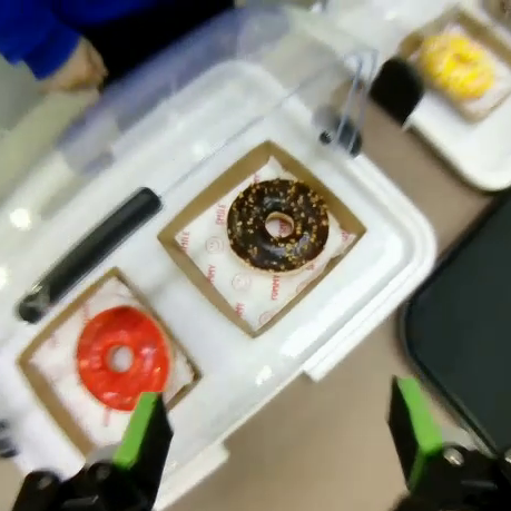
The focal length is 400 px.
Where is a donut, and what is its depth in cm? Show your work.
Position in the image: (288, 200)
Edges: (227, 231), (328, 221)
Span in pixels = √((328 − 227)² + (231 − 221)²) = 101 px
Actual span ≈ 9.0 cm
Depth = focal length × actual span / span in pixels = 400 × 9.0 / 101 = 35.6 cm
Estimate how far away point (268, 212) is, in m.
0.358
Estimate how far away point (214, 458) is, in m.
0.325
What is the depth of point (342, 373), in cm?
35.8
